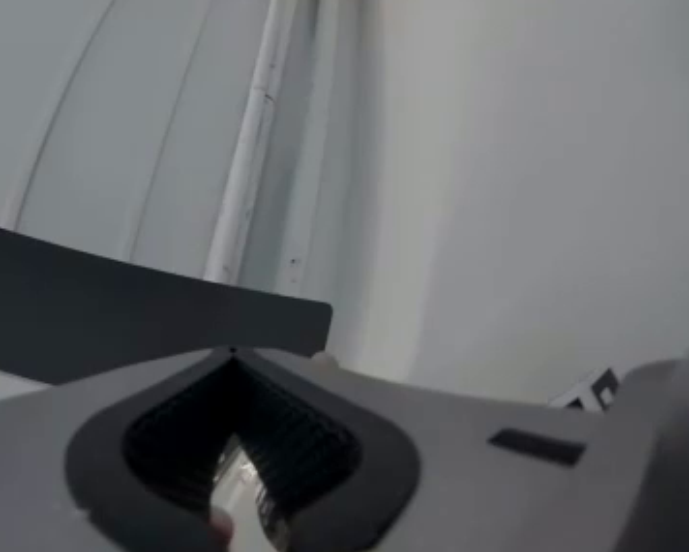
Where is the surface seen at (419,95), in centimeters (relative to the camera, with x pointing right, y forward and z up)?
(29.0, 91.3, 58.7)

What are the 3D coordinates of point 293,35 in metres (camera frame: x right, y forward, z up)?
(-0.130, 0.861, 0.890)

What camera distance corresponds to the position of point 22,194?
0.377m

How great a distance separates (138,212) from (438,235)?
31.69 inches

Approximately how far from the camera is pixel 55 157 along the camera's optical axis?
1.365 feet

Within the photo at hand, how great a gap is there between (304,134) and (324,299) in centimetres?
55.2

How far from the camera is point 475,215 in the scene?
0.773 meters

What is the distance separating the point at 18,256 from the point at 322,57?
1.076 metres

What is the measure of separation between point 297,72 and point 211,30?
0.344 m

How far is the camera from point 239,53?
0.714 meters

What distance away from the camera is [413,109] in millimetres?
928

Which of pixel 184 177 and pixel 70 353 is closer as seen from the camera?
pixel 70 353

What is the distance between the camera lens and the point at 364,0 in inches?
44.14

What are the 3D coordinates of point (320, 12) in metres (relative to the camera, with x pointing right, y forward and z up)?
(-0.015, 0.893, 1.034)

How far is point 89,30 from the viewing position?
392mm

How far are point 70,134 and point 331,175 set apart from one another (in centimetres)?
84.3

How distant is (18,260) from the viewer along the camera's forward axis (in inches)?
10.27

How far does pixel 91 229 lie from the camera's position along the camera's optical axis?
1.674ft

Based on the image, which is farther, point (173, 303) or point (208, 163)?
point (208, 163)

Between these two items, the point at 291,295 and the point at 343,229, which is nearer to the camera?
the point at 291,295

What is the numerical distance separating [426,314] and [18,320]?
0.895m
